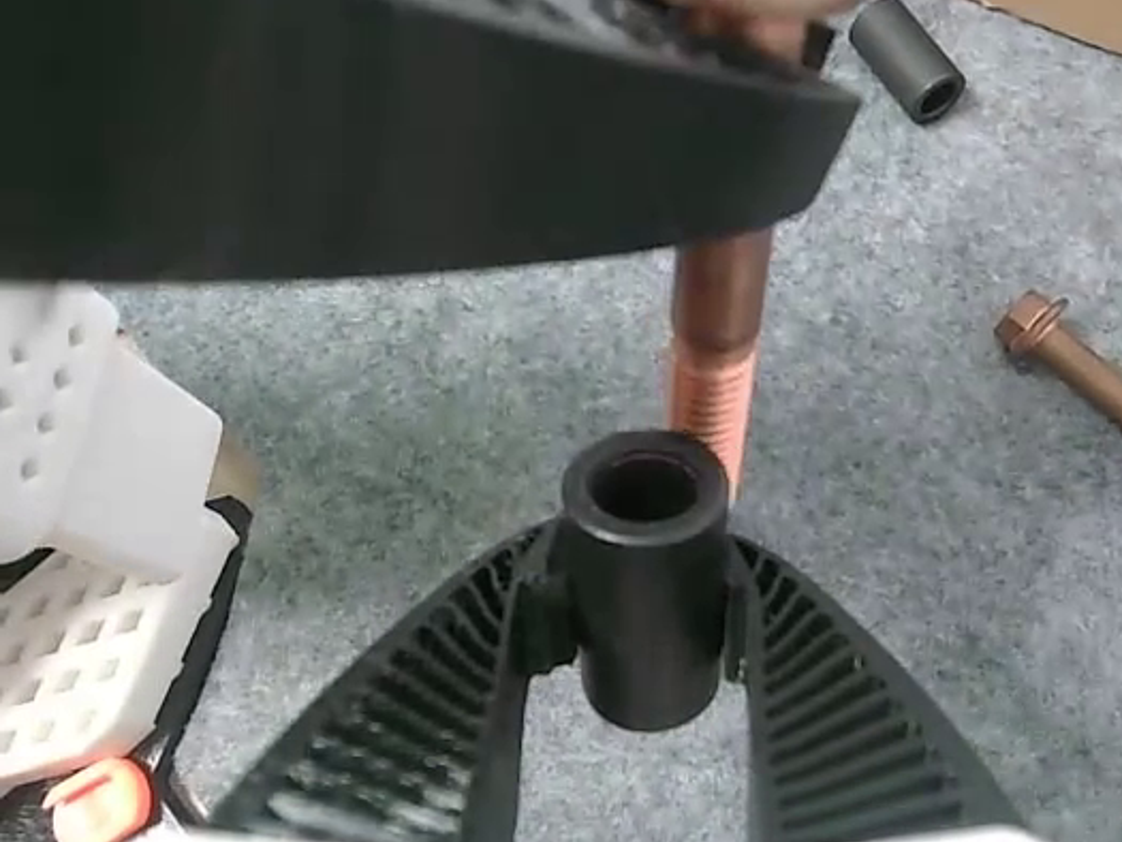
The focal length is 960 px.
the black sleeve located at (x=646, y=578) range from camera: 10.6 cm
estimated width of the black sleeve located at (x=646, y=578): 2.2 cm
